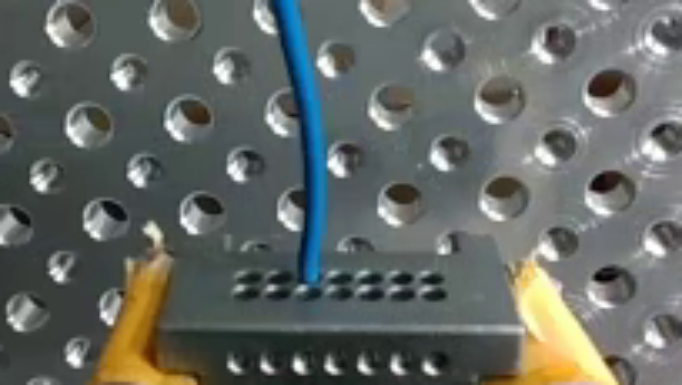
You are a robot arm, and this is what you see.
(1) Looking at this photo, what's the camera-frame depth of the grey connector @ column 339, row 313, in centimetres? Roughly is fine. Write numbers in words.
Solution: twelve centimetres
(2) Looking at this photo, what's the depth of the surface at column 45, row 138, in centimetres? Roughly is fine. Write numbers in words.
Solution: twenty centimetres
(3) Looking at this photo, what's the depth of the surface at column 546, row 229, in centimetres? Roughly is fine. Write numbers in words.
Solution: twenty centimetres
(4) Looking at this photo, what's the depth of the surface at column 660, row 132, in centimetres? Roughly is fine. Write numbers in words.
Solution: nineteen centimetres
